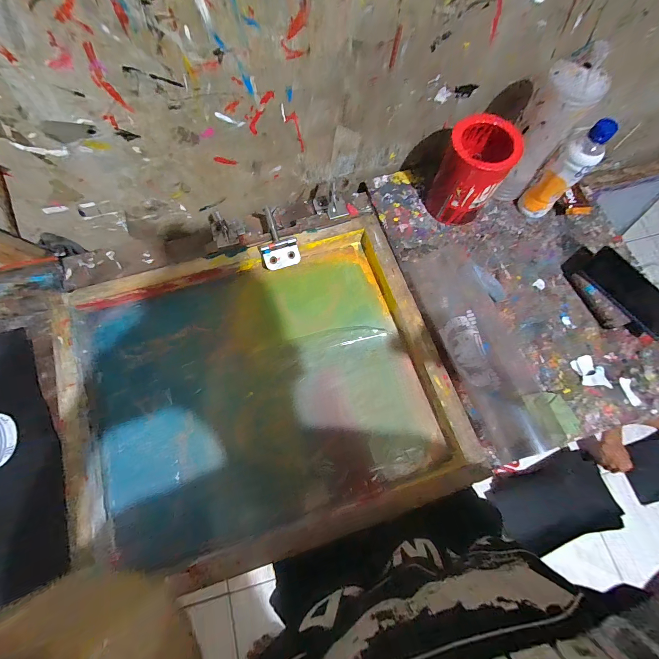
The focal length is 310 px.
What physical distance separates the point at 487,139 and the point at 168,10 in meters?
0.48

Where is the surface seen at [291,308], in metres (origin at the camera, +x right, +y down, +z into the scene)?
(-0.065, -0.036, 0.520)

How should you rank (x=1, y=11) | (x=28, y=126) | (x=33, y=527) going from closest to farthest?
(x=1, y=11) < (x=28, y=126) < (x=33, y=527)

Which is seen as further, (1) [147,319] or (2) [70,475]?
(1) [147,319]

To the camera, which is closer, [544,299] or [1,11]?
[1,11]

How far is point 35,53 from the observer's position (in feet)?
1.08

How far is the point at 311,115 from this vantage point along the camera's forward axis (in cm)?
47.1

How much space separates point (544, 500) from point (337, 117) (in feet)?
4.34

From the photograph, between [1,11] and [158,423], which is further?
[158,423]

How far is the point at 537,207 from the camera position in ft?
1.86

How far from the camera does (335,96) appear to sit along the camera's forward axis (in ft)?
1.49

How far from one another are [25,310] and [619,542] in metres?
1.69

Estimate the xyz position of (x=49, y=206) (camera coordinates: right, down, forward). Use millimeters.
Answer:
(-455, -200, 497)

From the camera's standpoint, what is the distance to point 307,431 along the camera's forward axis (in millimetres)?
464

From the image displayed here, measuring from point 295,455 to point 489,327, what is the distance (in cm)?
38.0

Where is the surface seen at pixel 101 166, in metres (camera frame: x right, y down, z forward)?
(-0.343, -0.246, 0.461)

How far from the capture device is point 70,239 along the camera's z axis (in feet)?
1.88

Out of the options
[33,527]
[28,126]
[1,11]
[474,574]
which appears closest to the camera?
[474,574]

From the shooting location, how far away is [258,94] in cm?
42.3

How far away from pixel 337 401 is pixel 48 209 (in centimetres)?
56.9

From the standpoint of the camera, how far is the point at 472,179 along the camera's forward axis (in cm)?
48.0

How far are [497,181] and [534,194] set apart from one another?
0.424 ft

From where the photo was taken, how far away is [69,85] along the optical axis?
14.09 inches
